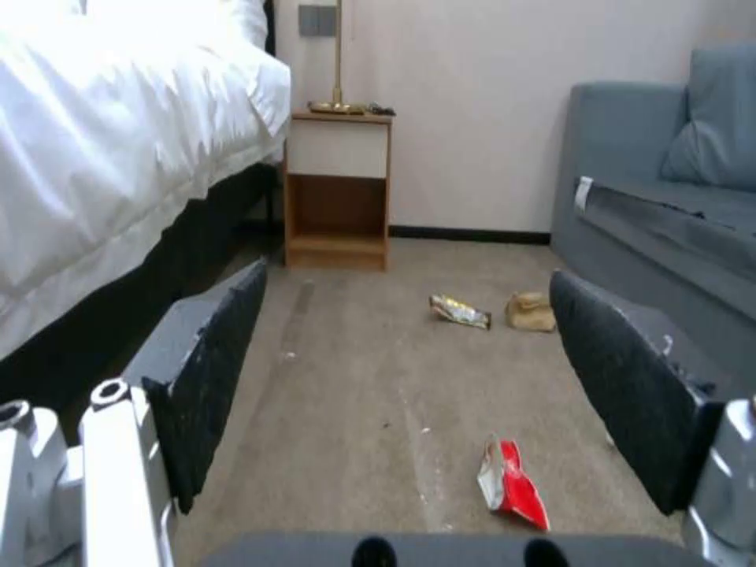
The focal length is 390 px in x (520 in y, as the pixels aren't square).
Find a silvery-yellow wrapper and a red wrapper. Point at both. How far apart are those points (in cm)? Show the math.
Silvery-yellow wrapper: pixel (459, 312), depth ≈ 121.4 cm
Red wrapper: pixel (512, 485), depth ≈ 65.9 cm
Difference in the image plane ≈ 19.3 cm
Depth difference = 121.4 − 65.9 = 55.5 cm
Distance = √(difference in the image plane² + depth difference²) = √(19.3² + 55.5²) = 58.8 cm
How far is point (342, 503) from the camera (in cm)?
66.3
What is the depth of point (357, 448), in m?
0.769
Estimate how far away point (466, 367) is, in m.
1.011
